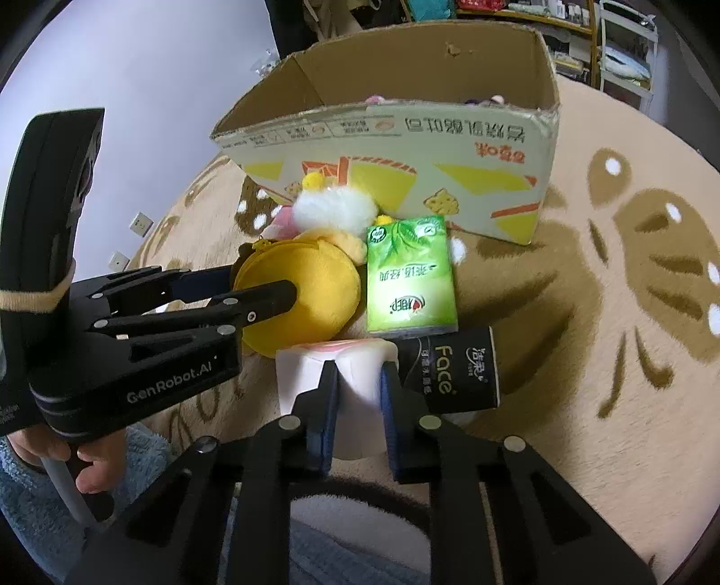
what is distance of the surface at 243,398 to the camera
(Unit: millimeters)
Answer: approximately 202mm
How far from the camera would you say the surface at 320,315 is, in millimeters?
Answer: approximately 171mm
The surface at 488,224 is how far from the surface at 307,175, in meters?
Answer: approximately 0.128m
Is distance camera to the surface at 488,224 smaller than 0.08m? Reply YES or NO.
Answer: NO
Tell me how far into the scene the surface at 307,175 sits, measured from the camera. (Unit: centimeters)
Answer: approximately 17.9cm
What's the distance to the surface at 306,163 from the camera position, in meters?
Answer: approximately 0.179m
